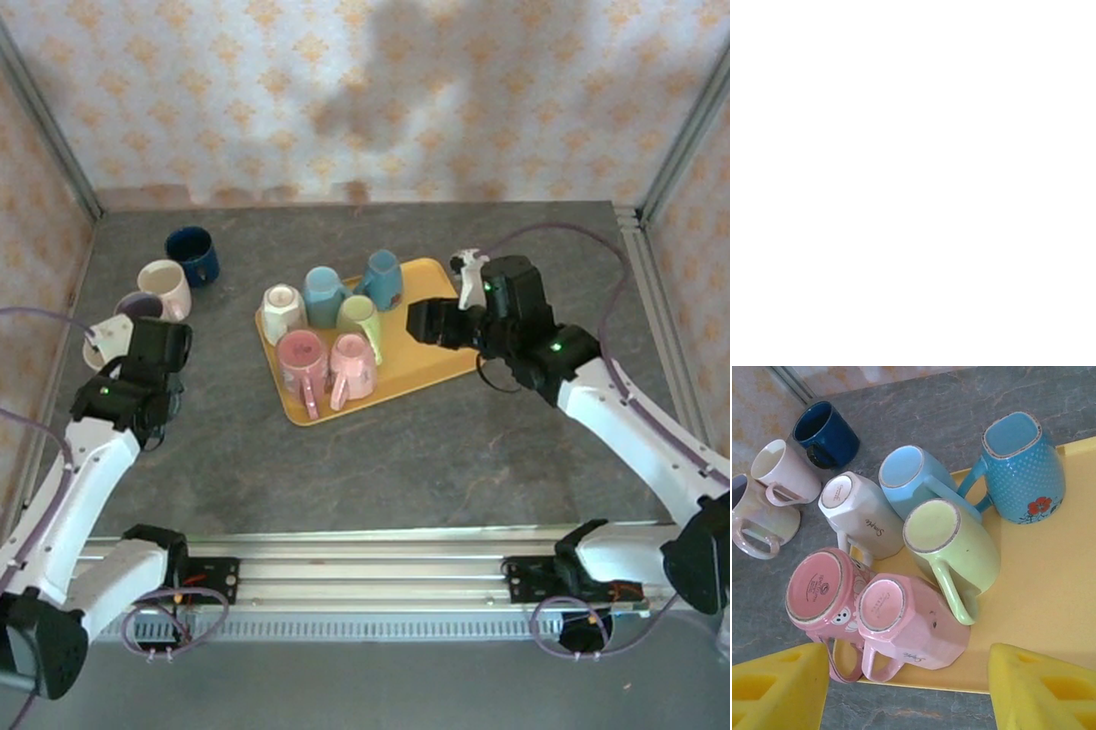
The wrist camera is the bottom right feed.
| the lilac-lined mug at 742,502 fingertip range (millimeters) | 448 |
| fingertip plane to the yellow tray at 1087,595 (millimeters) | 162 |
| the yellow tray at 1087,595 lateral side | right |
